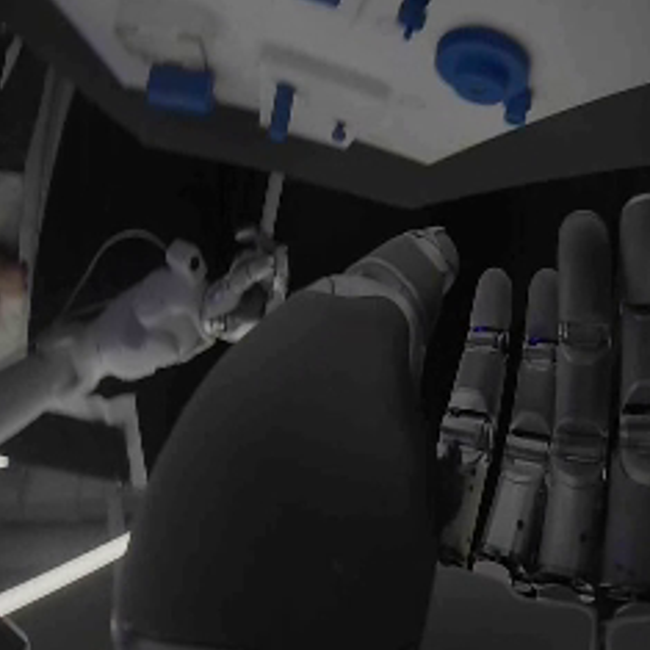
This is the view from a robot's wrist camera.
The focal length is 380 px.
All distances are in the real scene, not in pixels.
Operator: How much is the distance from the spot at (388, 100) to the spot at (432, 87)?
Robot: About 5.4 cm.
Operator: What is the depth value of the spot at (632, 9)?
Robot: I'd estimate 11.8 cm.
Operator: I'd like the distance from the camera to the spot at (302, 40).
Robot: I'd estimate 25.8 cm.
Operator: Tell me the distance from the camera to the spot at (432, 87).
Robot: Its depth is about 27.9 cm.
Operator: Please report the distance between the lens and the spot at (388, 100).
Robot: I'd estimate 32.4 cm.
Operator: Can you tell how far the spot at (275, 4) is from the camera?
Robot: It's 20.6 cm away.
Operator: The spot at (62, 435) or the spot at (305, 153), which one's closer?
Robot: The spot at (305, 153) is closer to the camera.
